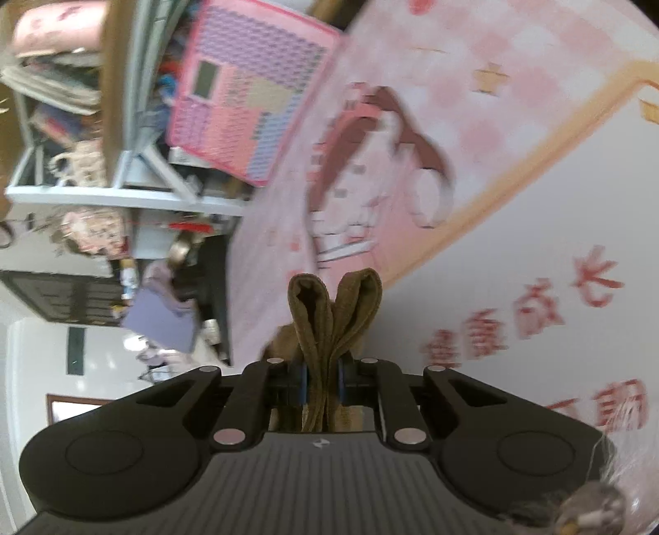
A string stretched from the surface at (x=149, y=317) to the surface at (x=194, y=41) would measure 71.2 cm.
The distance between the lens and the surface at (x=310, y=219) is 37.8 cm.
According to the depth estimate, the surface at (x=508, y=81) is 13.8 cm from the camera.
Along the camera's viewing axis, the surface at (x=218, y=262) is 81.8 cm out.
